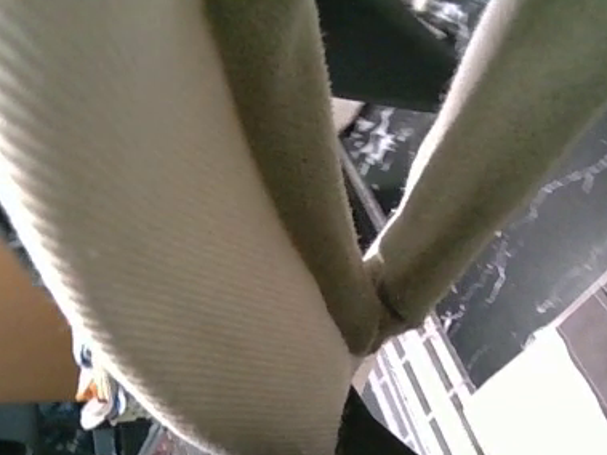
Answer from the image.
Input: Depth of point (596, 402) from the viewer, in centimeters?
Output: approx. 32.5 centimeters
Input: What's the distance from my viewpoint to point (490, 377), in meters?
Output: approx. 0.406 meters
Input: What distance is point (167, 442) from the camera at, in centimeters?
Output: approx. 89.9 centimeters
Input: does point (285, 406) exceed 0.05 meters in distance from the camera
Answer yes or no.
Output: yes
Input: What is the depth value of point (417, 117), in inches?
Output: approx. 19.9 inches
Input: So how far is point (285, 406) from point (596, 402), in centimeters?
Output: approx. 30.4 centimeters
